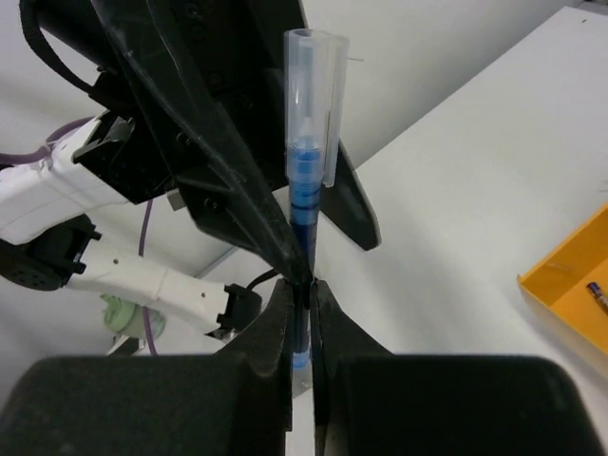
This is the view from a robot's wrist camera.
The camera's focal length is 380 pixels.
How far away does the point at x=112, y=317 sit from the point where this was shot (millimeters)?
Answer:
Approximately 704 mm.
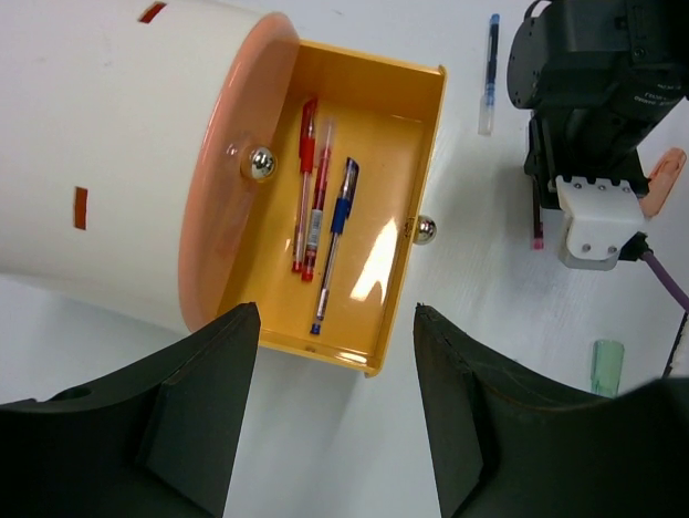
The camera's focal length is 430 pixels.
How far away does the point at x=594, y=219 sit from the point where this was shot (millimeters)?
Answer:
Approximately 313 mm.
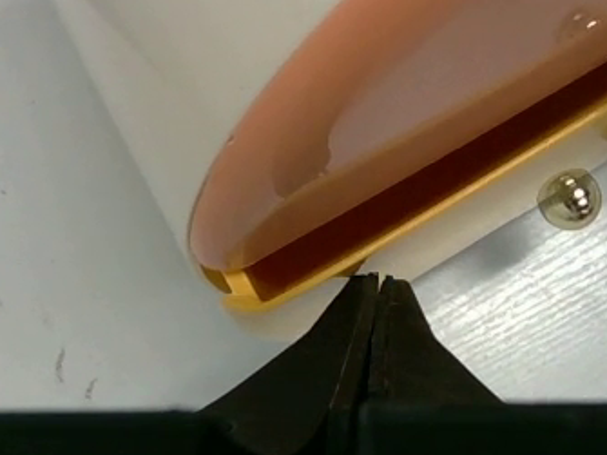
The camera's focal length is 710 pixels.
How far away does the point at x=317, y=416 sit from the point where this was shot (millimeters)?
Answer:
Approximately 79 mm.
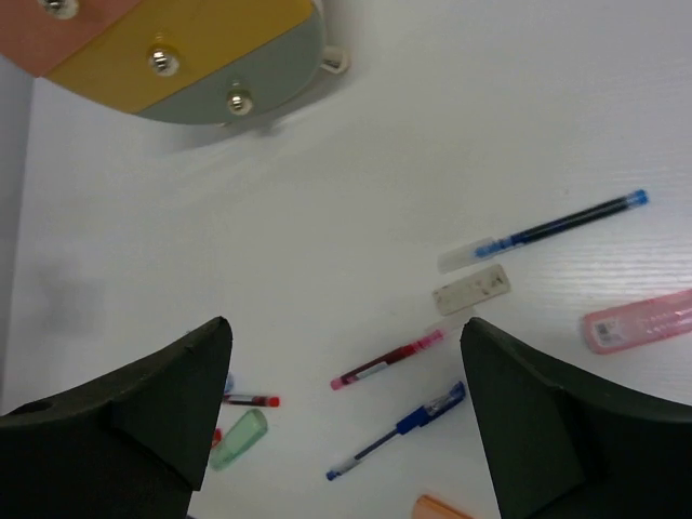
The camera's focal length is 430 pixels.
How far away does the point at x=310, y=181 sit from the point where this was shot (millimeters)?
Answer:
Approximately 407 mm.
